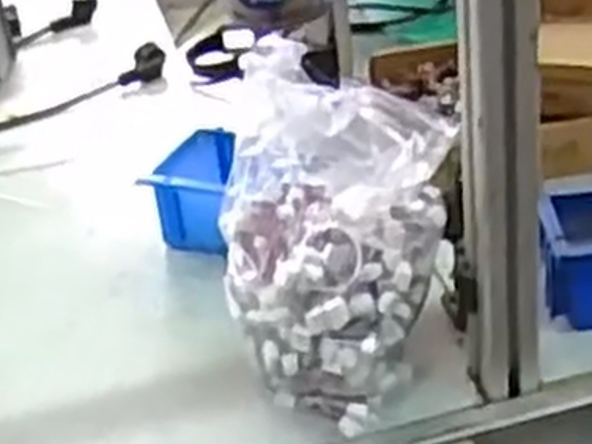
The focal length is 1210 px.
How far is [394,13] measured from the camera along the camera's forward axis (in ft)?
4.842

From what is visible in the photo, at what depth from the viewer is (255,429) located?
2.760 ft

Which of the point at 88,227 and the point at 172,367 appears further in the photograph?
the point at 88,227

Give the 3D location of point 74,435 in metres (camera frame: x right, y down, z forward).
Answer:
(-0.153, 0.147, 0.860)

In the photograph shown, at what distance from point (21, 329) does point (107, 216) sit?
0.202 metres

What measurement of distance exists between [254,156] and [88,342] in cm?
20.5

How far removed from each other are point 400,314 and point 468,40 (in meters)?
0.196

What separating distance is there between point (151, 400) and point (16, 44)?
71.7 cm

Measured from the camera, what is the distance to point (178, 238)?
3.432 feet

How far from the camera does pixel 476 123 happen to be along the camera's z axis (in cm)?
74.0

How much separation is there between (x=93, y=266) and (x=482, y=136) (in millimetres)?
426

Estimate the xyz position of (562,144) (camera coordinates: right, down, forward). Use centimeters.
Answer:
(23.6, -6.9, 105.6)

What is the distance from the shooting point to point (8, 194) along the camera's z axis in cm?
117.9

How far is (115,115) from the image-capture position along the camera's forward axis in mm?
1340

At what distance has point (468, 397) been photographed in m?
0.842

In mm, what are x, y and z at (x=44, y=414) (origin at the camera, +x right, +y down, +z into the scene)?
(-177, 136, 878)

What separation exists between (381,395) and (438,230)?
119 millimetres

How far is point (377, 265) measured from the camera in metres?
0.795

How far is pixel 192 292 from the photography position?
100.0 centimetres
